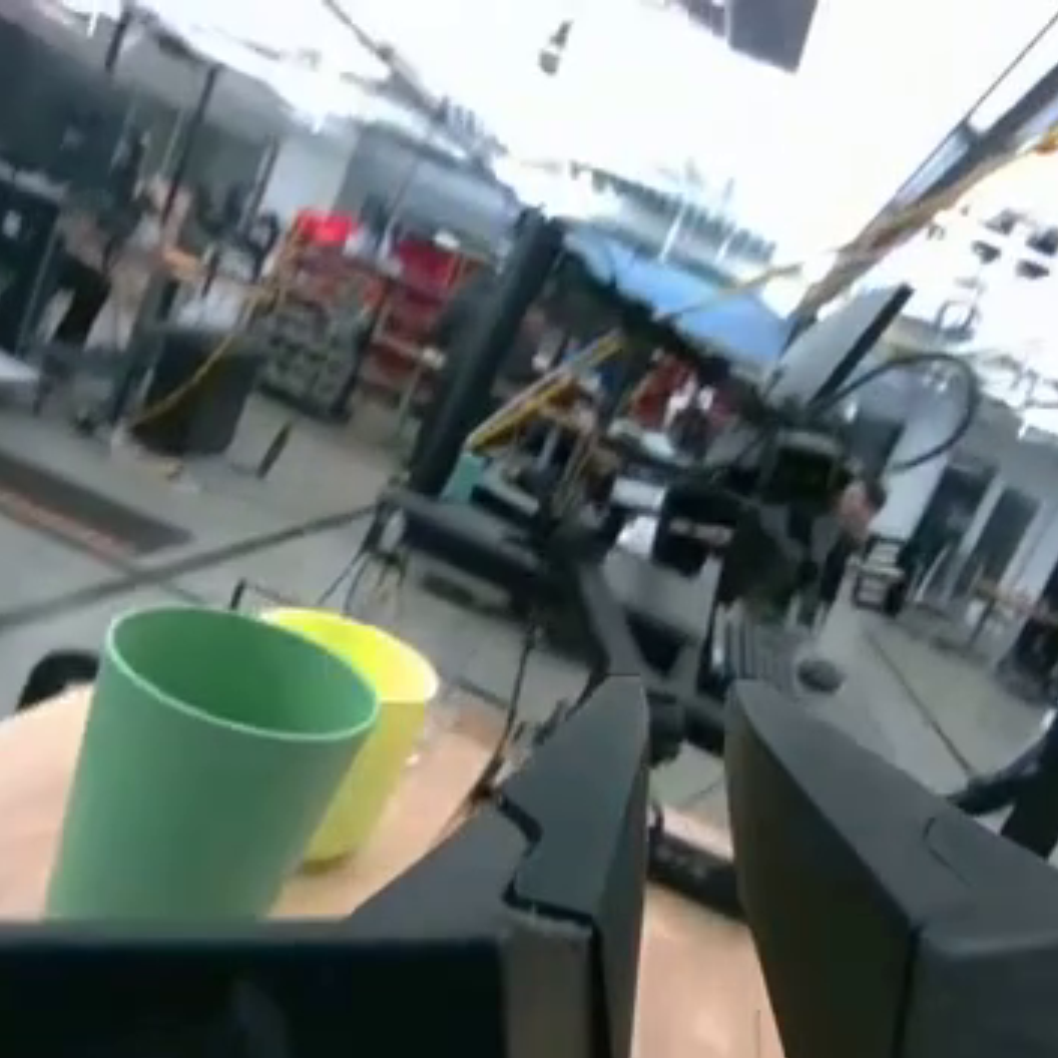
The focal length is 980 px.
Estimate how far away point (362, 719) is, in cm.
31.6
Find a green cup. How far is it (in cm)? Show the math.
Pixel: (226, 725)
Endpoints: (83, 750), (326, 806)
Size in the image = sqrt((326 - 83)**2 + (806 - 750)**2) = 249 px
True size ~ 7.1 cm
Distance from the camera = focal length * true size / size in the image = 980 * 7.1 / 249 = 27.9 cm
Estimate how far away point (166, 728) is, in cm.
26.5
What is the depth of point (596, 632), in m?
0.908
